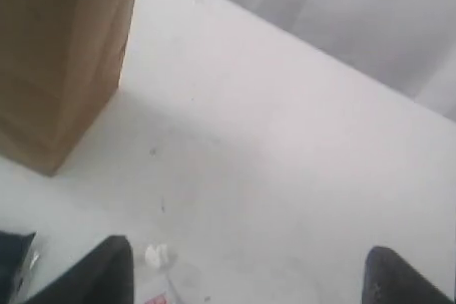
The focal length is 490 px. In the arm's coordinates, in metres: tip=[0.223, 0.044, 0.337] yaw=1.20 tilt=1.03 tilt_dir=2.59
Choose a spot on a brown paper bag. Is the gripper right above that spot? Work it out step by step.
Brown paper bag: at (34, 1)
Spot straight below the gripper: below the image
Offset right in the image ≈ -0.100 m
Offset up in the image ≈ 0.197 m
Image right, in the arm's axes = (cos(yaw), sin(yaw)) = (cos(1.20), sin(1.20)) = (0.362, 0.932)
Image up, in the arm's axes = (-sin(yaw), cos(yaw)) = (-0.932, 0.362)
Move = offset right × image right + offset up × image up = -0.100 × (0.362, 0.932) + 0.197 × (-0.932, 0.362) = (-0.220, -0.022) m
Target = tip + move = (0.223, 0.044) + (-0.220, -0.022) = (0.003, 0.022) m
Length of the move = √((-0.220)² + (-0.022)²) = 0.221 m
Lined up (within 0.02 m)? 0.221 ≥ 0.02, so no
